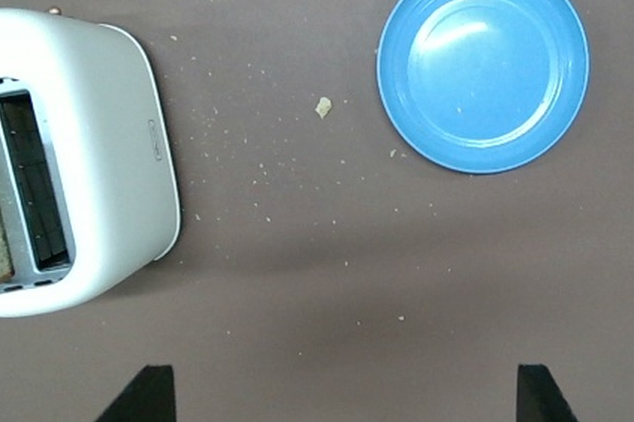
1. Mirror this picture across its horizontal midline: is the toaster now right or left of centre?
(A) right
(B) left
B
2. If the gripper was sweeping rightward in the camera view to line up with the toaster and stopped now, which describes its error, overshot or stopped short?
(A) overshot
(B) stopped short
A
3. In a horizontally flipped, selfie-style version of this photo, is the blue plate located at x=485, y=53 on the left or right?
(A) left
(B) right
A
